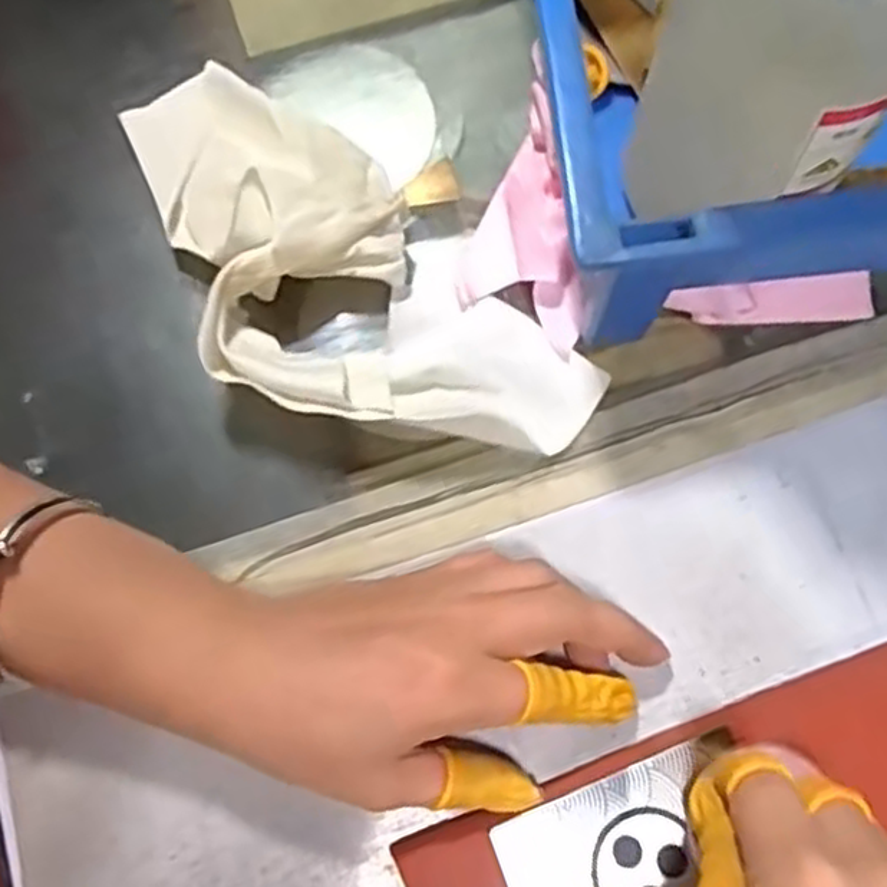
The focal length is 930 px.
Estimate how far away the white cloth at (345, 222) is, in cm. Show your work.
Edge pixels: (157, 98), (546, 456)
True size ≈ 19.7 cm
Size in the image = √((546 − 157)² + (456 − 98)²) = 529 px
Distance = focal length × true size ÷ size in the image = 930 × 19.7 ÷ 529 = 34.6 cm
